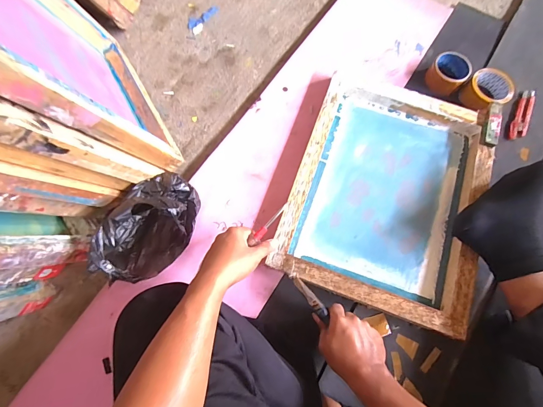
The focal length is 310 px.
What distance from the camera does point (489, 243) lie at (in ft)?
1.741

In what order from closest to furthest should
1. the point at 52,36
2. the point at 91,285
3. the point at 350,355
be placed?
1. the point at 350,355
2. the point at 52,36
3. the point at 91,285

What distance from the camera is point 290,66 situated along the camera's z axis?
73.6 cm

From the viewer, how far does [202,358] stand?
0.365 meters

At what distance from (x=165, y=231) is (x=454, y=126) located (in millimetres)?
660

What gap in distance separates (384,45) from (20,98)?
0.758 meters

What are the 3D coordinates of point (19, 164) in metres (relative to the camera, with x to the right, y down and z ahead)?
(-0.337, -0.052, 0.413)

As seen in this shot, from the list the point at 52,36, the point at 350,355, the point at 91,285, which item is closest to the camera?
the point at 350,355

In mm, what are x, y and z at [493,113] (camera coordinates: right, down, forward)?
(468, -191, 653)

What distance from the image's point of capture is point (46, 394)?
517mm

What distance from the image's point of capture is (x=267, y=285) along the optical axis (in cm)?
58.5

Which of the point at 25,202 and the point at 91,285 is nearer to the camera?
the point at 25,202

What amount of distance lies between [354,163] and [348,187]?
5.8cm

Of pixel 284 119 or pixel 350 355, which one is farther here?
pixel 284 119

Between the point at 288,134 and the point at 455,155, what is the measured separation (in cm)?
36.4

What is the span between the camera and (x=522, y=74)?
0.728 metres

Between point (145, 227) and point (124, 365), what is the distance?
0.256 meters

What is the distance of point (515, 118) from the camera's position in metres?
0.702

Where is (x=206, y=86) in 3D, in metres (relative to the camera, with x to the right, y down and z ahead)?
(-0.154, -0.280, 0.738)

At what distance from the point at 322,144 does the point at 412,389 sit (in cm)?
47.5

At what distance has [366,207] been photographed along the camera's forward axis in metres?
0.637

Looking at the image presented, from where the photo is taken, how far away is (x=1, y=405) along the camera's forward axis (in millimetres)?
530
